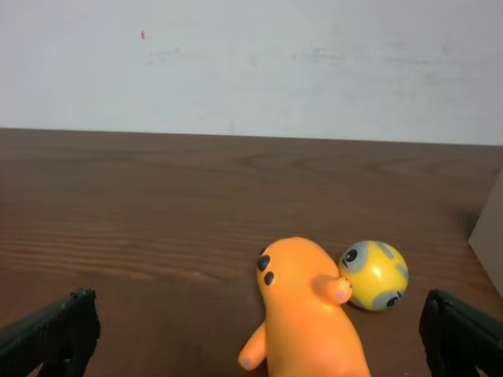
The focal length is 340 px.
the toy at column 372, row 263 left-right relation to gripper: Right
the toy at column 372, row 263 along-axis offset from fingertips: 6.1 in
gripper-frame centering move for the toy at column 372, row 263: 3.9 in right, then 4.2 in down
